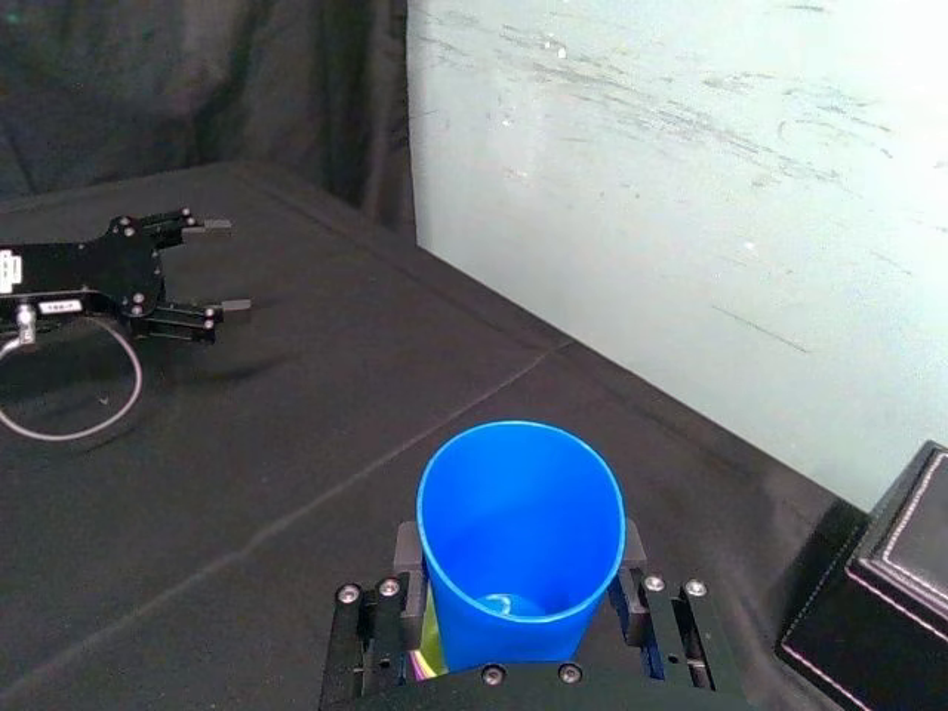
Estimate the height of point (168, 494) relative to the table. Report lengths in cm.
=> 0
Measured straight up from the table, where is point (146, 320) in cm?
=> 9
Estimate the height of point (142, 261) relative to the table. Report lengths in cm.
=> 11
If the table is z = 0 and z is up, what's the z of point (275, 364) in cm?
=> 0
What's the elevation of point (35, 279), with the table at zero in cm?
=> 11
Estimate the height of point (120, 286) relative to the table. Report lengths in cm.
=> 11
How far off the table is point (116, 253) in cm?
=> 12
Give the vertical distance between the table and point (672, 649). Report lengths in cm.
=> 20
